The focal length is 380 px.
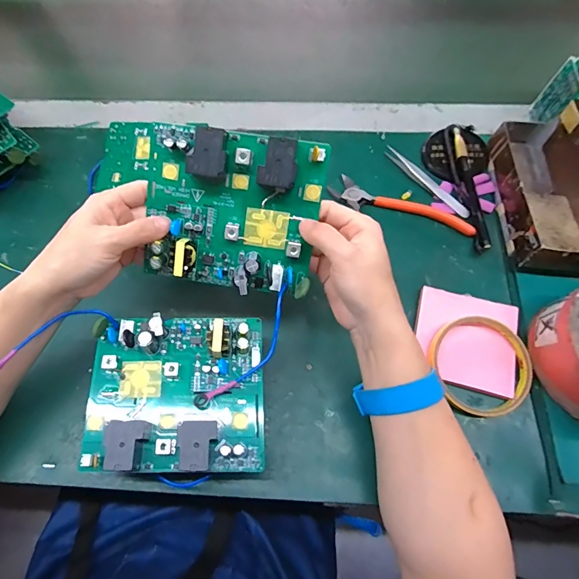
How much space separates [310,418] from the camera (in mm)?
329

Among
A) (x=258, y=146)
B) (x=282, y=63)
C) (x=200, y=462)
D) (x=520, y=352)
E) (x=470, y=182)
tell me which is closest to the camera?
(x=200, y=462)

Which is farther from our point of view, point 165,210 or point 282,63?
point 282,63

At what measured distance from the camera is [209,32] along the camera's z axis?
0.525m

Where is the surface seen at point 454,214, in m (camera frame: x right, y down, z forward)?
(0.171, -0.078, 0.423)

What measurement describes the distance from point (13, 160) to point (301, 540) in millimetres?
553

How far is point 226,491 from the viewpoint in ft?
0.986

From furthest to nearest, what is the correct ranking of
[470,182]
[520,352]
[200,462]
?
[470,182]
[520,352]
[200,462]

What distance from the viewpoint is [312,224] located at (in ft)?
0.917

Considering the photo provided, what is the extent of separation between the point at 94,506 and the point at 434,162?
1.889 feet

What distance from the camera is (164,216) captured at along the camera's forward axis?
283 mm

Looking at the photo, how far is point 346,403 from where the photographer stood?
1.130ft

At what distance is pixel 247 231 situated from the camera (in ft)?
0.957

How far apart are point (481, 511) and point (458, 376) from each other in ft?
0.391

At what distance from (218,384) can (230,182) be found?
153 millimetres

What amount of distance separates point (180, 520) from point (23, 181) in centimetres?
43.8

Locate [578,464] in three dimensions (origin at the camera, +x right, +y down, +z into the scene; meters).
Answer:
(0.228, 0.140, 0.327)

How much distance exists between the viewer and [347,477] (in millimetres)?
316

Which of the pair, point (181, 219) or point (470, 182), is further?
point (470, 182)

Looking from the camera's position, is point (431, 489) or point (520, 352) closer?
point (431, 489)

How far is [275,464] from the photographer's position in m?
0.314

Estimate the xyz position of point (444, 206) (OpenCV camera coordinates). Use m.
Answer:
(0.162, -0.089, 0.428)

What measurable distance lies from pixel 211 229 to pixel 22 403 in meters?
0.233
